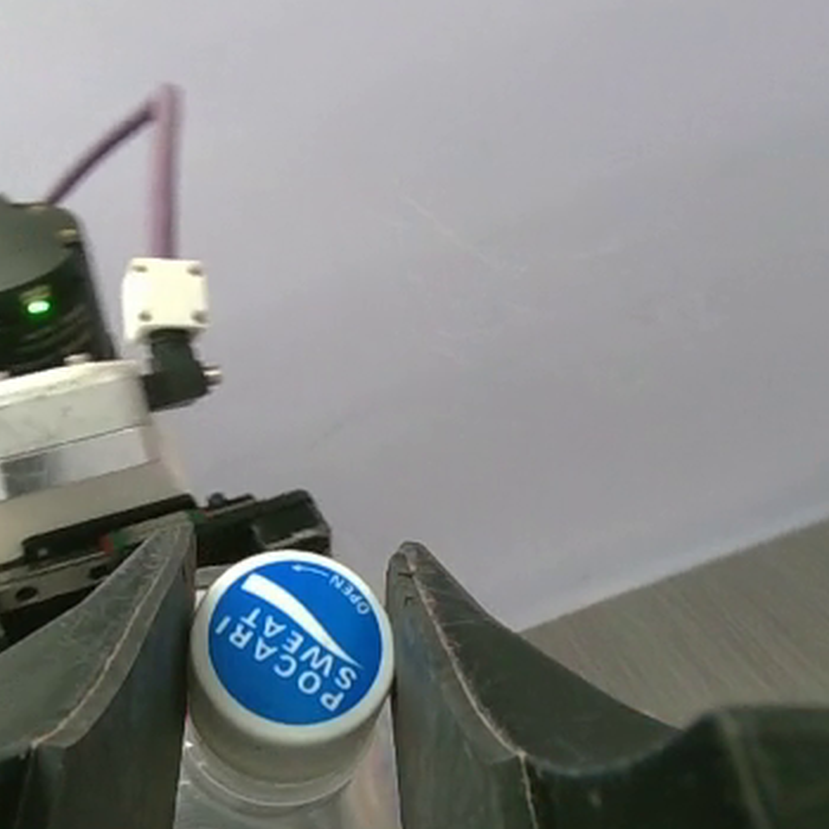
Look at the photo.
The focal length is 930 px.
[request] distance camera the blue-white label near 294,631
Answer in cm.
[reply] Roughly 12.8 cm from the viewpoint.
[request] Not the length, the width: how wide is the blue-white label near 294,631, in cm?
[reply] Something like 2.4 cm.
